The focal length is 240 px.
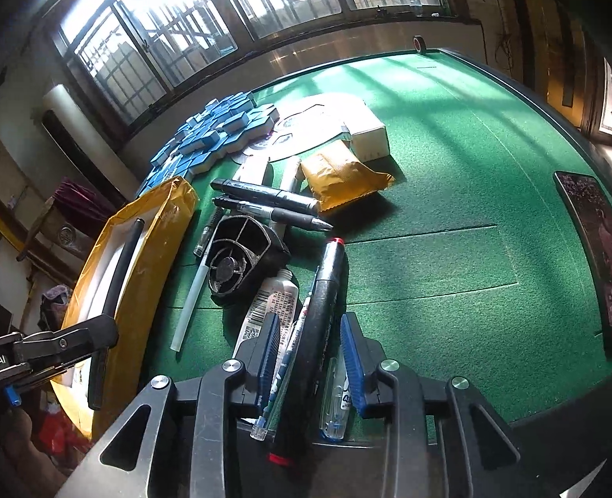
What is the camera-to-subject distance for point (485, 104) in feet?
0.746

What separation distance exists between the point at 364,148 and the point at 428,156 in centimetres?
6.5

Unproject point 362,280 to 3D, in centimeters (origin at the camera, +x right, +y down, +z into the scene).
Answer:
(3.7, 2.1, 15.6)

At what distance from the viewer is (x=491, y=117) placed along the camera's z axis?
0.680 ft

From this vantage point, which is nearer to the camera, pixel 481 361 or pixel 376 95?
pixel 481 361

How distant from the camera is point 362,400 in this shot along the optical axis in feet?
0.214

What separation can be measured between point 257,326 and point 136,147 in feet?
6.600

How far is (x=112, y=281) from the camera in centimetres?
12.1

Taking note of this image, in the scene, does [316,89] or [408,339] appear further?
[316,89]

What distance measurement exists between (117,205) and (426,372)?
1977 millimetres

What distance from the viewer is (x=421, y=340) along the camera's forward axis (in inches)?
4.68

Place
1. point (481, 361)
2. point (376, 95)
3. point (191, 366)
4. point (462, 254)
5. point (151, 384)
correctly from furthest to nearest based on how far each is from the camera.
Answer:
point (376, 95) → point (191, 366) → point (462, 254) → point (481, 361) → point (151, 384)

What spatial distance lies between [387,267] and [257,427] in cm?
13.0

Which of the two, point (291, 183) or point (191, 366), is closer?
point (191, 366)

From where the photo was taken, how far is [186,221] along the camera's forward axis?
0.845 feet

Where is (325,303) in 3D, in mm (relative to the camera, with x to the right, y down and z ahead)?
(11, 31, 135)

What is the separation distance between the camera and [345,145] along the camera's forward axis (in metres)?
0.220

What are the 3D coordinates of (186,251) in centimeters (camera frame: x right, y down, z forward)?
(-13.5, 0.2, 24.9)

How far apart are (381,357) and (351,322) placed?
0.025 meters

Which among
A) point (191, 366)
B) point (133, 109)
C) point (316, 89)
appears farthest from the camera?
point (133, 109)

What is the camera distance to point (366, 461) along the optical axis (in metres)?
0.082

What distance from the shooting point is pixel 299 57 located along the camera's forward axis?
1054 millimetres

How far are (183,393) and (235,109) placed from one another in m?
0.514
